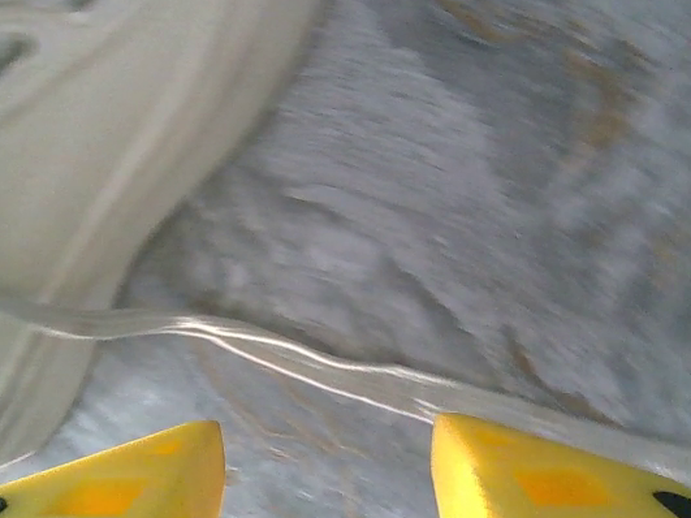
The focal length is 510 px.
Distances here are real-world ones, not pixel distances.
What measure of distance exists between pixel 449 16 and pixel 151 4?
0.085 metres

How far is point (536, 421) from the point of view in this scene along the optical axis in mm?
151

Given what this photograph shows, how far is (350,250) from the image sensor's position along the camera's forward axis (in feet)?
0.532

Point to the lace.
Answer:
(294, 359)

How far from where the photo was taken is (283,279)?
168mm

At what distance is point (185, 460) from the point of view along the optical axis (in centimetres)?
7.4

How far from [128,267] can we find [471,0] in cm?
14.2

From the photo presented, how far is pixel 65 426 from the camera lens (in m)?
0.192

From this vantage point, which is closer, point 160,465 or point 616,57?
point 160,465

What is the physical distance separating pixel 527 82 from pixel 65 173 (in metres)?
0.127

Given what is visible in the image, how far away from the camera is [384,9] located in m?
0.156

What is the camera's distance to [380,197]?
0.159 meters

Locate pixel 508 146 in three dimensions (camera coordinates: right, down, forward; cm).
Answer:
(4.7, -3.3, 15.0)

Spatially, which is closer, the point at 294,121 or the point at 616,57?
the point at 616,57

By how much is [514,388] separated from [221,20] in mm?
131

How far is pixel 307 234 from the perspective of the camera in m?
0.165

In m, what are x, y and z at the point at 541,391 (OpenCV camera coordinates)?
(0.057, 0.038, 0.151)

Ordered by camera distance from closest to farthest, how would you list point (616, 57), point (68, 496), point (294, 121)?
point (68, 496) < point (616, 57) < point (294, 121)
